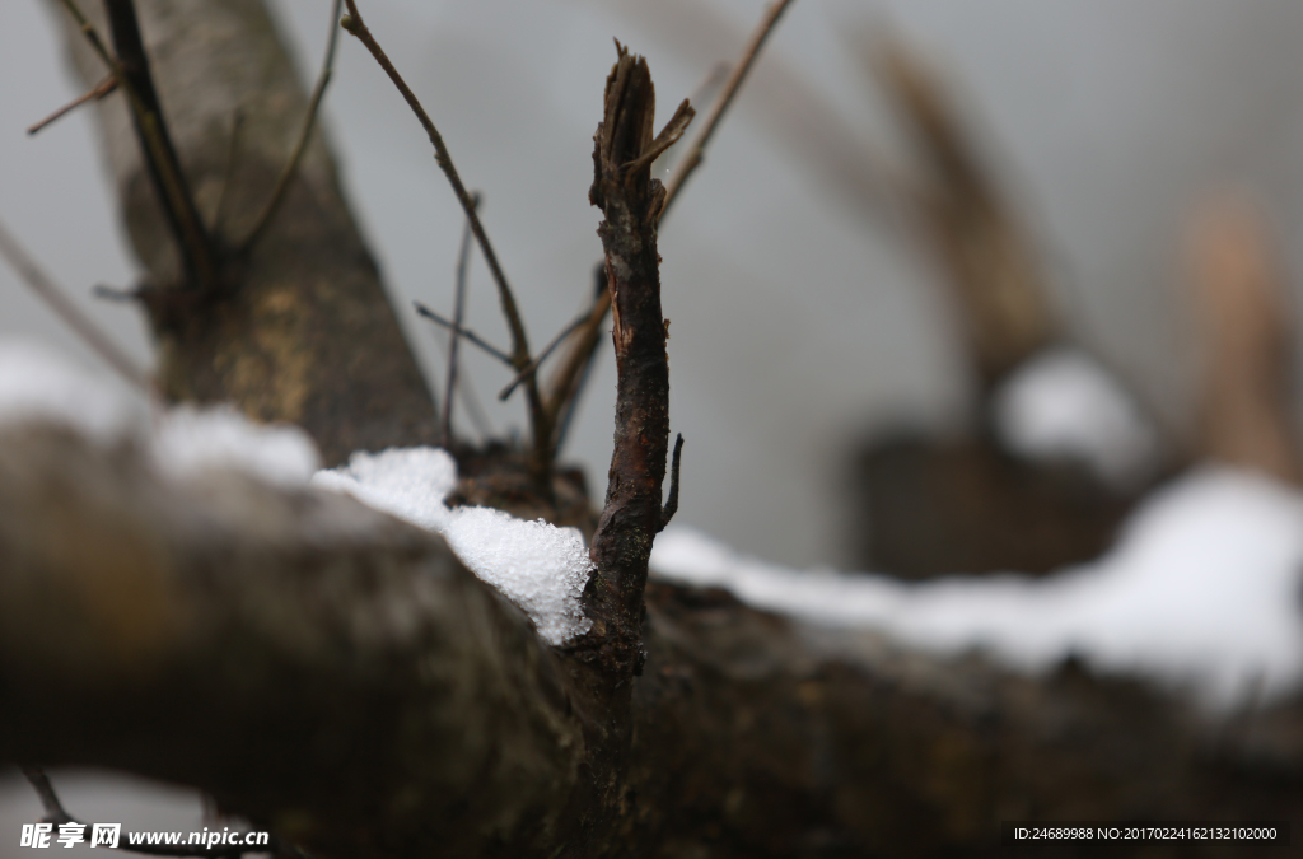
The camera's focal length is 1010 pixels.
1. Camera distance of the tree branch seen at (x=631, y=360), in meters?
0.159 m
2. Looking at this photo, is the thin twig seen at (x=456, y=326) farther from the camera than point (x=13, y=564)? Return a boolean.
true
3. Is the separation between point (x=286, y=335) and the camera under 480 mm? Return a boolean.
true
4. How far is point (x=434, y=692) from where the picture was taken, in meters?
0.131 m
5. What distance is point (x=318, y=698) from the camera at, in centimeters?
11.8 cm
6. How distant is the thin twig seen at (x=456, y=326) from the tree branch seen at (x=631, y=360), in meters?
0.065 m
